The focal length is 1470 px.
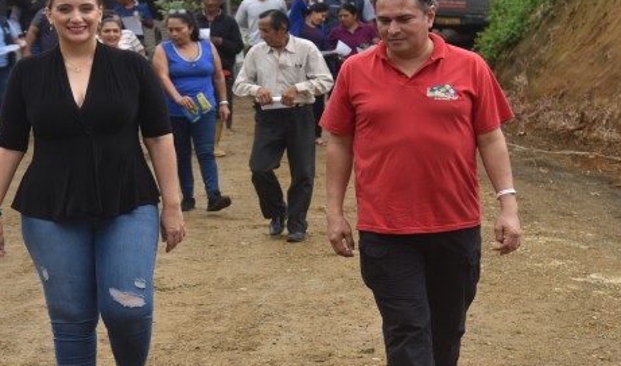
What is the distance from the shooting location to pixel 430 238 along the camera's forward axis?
552 centimetres

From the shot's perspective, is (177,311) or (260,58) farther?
(260,58)

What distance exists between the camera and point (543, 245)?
35.4 feet

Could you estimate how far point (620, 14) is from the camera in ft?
58.2

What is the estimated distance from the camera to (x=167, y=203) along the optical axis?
5.72 m

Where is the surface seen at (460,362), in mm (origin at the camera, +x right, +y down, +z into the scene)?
(755, 907, 7419)

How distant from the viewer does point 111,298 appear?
218 inches

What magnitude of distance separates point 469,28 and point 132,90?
744 inches

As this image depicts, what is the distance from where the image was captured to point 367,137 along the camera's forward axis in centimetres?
556

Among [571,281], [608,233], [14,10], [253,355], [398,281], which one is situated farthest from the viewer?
[14,10]

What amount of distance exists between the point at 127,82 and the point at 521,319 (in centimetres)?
358

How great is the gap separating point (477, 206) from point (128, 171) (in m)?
1.34

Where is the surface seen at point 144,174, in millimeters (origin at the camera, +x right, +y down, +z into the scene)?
(-636, -34, 5626)

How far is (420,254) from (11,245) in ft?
23.0

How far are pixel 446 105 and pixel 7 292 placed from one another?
5398 millimetres

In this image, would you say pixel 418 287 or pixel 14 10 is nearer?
pixel 418 287

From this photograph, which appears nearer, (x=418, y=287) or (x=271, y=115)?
(x=418, y=287)

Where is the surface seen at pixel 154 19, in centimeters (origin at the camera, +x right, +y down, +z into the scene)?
(-226, -236, 2115)

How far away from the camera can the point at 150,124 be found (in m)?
5.69

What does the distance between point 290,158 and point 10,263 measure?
232 cm

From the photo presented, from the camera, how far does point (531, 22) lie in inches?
794

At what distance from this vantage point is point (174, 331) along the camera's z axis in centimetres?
831

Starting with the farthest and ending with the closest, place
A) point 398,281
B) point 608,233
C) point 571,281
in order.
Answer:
point 608,233, point 571,281, point 398,281
